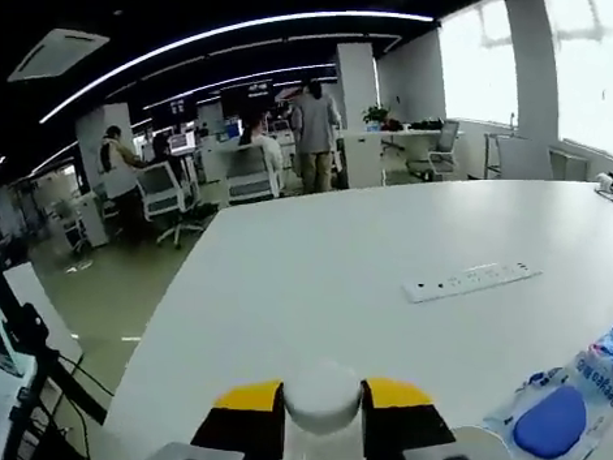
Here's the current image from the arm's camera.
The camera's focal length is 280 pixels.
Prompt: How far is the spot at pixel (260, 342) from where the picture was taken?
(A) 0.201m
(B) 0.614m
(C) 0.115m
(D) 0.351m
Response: (D) 0.351m

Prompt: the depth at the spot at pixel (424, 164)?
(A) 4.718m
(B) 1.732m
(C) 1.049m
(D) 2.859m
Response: (D) 2.859m

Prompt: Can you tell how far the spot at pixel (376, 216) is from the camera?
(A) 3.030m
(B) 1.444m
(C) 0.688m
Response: (C) 0.688m

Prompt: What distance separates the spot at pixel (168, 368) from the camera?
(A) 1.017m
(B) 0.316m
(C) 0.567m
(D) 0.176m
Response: (B) 0.316m

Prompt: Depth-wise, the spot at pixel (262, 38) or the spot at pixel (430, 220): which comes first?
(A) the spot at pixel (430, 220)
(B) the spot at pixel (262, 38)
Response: (A) the spot at pixel (430, 220)

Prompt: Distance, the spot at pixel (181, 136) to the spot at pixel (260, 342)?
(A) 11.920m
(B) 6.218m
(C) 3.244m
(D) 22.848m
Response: (C) 3.244m

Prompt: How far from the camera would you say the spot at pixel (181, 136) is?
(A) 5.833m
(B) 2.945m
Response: (B) 2.945m

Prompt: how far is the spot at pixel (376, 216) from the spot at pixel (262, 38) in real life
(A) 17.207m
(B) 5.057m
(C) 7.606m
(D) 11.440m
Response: (B) 5.057m

